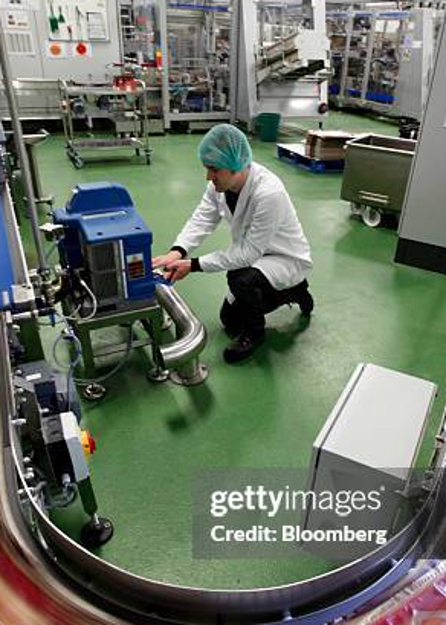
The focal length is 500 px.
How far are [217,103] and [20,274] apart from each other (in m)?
7.40

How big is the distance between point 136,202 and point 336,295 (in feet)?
7.91

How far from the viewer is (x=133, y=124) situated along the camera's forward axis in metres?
6.85

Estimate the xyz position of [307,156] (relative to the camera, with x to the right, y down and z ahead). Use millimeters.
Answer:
(1016, -1829, 6046)

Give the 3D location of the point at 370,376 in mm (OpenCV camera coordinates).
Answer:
(484, 212, 1592)

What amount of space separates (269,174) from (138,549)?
5.99ft

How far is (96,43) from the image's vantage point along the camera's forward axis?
7.24m

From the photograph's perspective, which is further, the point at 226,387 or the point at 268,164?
the point at 268,164

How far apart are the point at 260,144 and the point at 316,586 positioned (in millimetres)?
7368

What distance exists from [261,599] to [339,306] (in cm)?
257

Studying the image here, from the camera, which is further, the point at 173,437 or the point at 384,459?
the point at 173,437

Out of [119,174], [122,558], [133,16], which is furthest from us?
[133,16]

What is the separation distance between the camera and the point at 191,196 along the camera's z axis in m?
5.12

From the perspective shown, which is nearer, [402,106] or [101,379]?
[101,379]

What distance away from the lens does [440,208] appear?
11.5ft

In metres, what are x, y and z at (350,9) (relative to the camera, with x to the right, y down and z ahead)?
(2.46, -5.74, 9.96)

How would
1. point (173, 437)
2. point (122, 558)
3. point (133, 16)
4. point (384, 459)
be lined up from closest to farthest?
point (384, 459) → point (122, 558) → point (173, 437) → point (133, 16)

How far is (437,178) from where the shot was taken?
11.3 ft

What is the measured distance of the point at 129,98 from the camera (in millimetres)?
6497

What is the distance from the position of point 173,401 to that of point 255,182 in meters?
1.14

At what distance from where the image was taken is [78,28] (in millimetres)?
7039

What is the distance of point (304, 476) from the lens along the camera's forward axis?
1.89 metres

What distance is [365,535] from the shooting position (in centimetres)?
145
